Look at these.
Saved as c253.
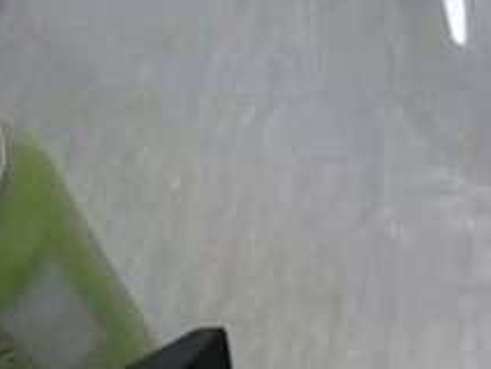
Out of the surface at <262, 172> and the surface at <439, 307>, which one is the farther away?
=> the surface at <262, 172>
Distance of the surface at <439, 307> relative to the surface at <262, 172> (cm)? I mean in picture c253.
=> roughly 9.9 cm
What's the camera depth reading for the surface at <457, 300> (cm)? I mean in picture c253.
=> roughly 27.8 cm
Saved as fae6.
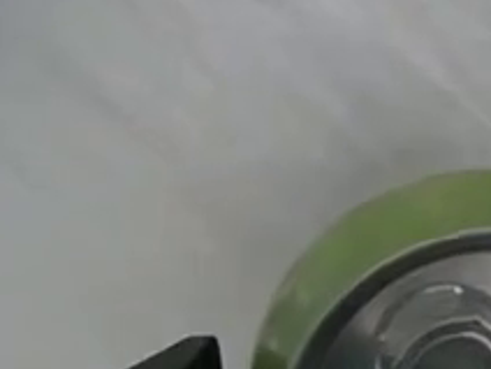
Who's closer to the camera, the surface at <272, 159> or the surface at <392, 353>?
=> the surface at <392, 353>
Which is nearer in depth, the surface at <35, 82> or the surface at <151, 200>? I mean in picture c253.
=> the surface at <151, 200>
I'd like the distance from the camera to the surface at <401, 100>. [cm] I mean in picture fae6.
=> roughly 20.6 cm
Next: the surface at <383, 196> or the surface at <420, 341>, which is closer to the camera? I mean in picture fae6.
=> the surface at <420, 341>
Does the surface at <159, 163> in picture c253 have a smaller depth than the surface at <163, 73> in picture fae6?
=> no
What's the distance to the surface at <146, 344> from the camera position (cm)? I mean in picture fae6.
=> roughly 22.6 cm
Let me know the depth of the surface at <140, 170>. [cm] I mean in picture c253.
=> roughly 34.3 cm
